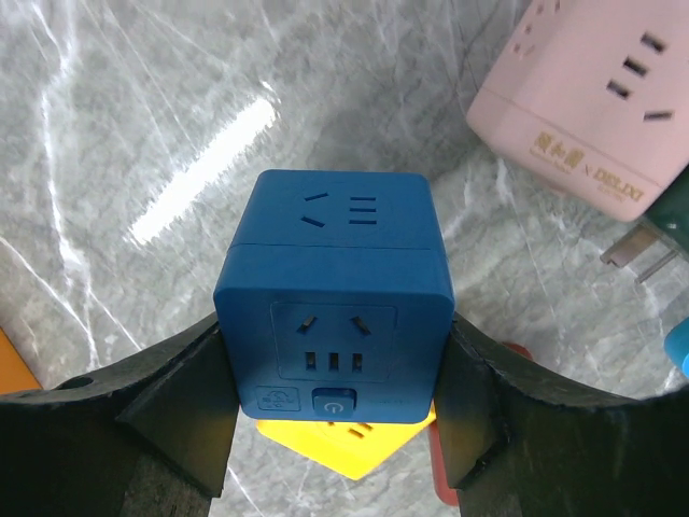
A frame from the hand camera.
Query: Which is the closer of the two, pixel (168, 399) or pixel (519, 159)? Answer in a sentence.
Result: Pixel (168, 399) is closer to the camera.
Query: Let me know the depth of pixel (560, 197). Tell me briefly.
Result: 18.9 cm from the camera.
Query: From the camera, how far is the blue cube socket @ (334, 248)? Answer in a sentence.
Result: I'd say 11.0 cm.
